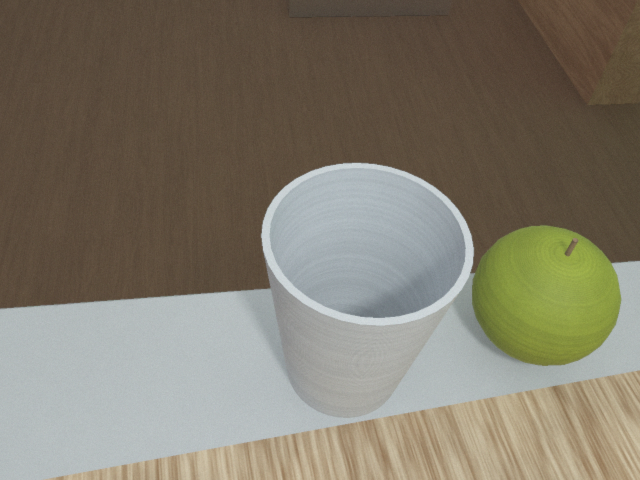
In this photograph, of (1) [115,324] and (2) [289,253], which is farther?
(1) [115,324]

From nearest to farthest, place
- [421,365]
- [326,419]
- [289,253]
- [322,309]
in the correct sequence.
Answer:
[322,309] < [289,253] < [326,419] < [421,365]

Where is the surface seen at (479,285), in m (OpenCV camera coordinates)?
(0.078, 0.022, 0.306)

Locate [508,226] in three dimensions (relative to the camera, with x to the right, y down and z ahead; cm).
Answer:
(46.3, -3.3, 153.9)

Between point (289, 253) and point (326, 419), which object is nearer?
point (289, 253)

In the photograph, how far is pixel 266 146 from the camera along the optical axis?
65.68 inches

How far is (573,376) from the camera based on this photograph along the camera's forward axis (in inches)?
12.61

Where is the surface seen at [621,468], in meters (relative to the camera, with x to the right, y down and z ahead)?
(0.140, 0.106, 0.290)

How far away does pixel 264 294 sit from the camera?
13.39 inches

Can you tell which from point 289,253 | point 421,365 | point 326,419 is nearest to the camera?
point 289,253

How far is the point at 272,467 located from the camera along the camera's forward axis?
27.9 cm

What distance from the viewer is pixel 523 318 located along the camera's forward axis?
28.5 centimetres

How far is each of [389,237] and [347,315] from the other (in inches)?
3.09

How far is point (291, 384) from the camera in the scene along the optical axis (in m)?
0.305

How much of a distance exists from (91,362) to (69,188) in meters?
1.324

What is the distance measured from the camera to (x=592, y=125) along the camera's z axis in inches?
71.86

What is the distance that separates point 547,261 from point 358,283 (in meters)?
0.089

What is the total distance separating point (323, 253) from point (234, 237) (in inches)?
46.45

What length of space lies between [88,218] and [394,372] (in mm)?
1336

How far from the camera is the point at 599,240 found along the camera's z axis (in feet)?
5.018

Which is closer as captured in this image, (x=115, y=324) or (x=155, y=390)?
(x=155, y=390)

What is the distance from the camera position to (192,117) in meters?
1.725

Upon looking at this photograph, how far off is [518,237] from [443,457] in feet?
0.359
